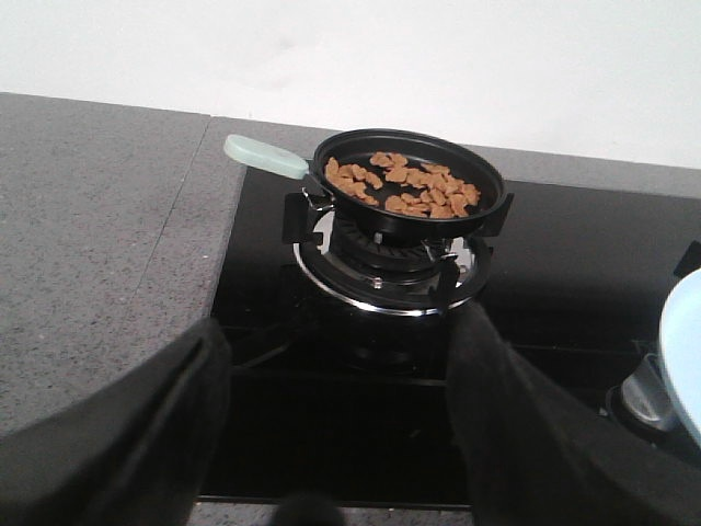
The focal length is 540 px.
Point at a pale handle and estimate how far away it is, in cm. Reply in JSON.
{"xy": [265, 157], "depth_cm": 37.8}
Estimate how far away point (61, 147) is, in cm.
58.3
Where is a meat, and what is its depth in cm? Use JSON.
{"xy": [404, 184], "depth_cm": 47.8}
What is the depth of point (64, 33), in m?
0.631
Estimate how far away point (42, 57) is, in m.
0.647
